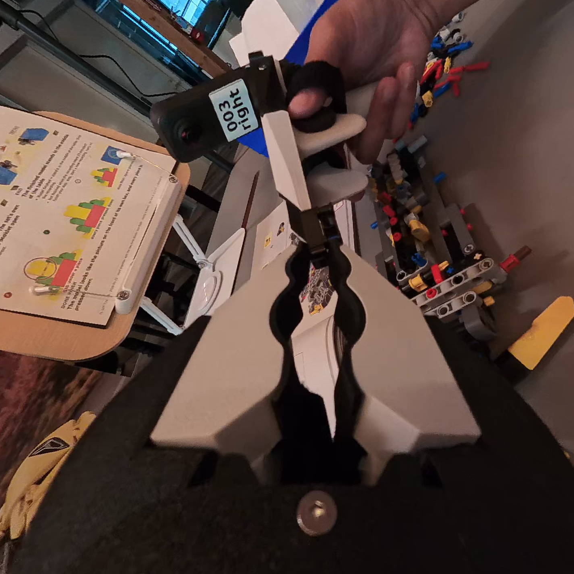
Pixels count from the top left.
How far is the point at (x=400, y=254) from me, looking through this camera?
Approximately 199 millimetres.

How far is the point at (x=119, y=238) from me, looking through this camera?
Approximately 447 millimetres.

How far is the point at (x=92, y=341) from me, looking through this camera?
Approximately 390 millimetres.

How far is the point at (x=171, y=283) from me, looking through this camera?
Approximately 2966 millimetres.

